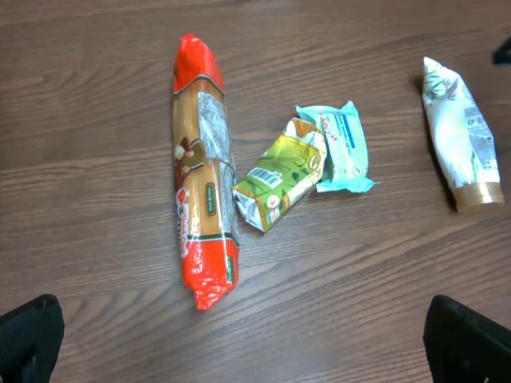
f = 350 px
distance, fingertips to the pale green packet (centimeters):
32.5
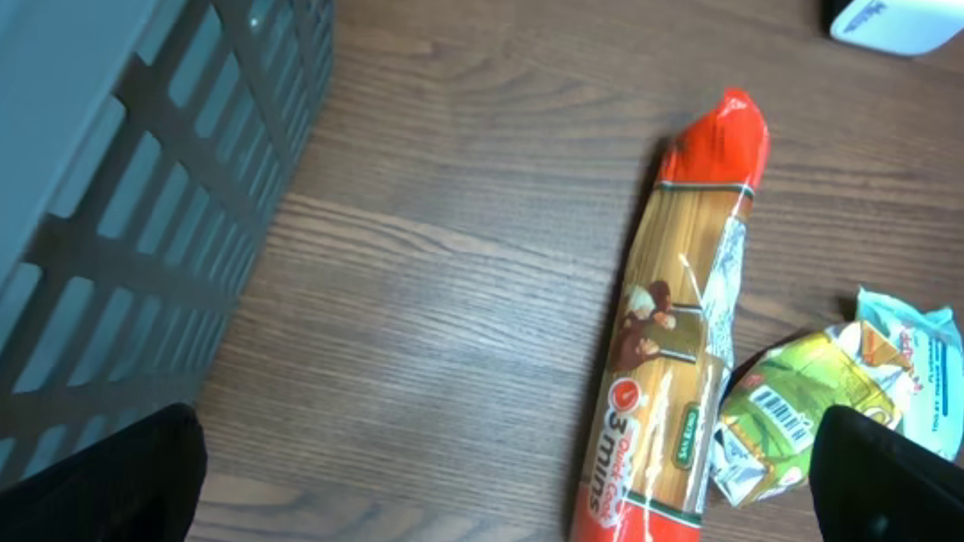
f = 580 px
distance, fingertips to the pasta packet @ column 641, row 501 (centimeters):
22.5
